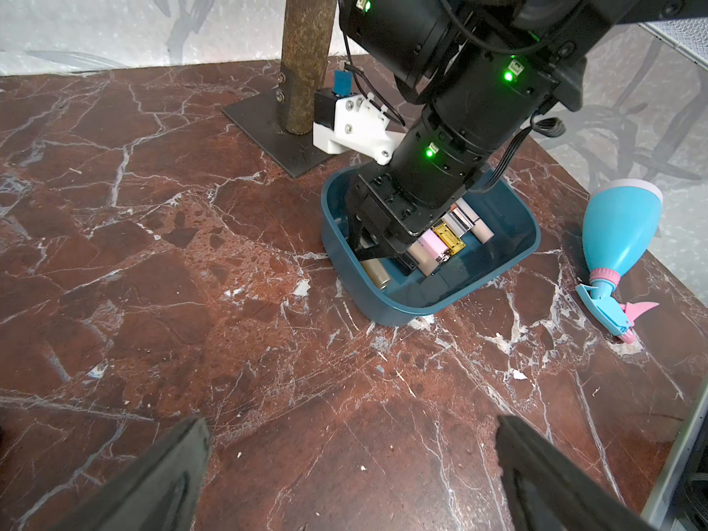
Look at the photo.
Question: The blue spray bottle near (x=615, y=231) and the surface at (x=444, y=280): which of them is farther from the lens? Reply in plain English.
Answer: Between the blue spray bottle near (x=615, y=231) and the surface at (x=444, y=280), the more distant from the lens is the blue spray bottle near (x=615, y=231).

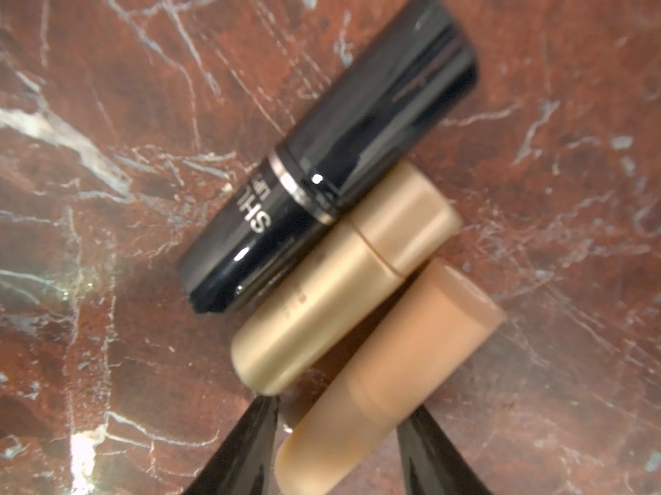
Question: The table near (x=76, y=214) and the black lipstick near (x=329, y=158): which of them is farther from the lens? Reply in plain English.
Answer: Between the table near (x=76, y=214) and the black lipstick near (x=329, y=158), the more distant from the lens is the table.

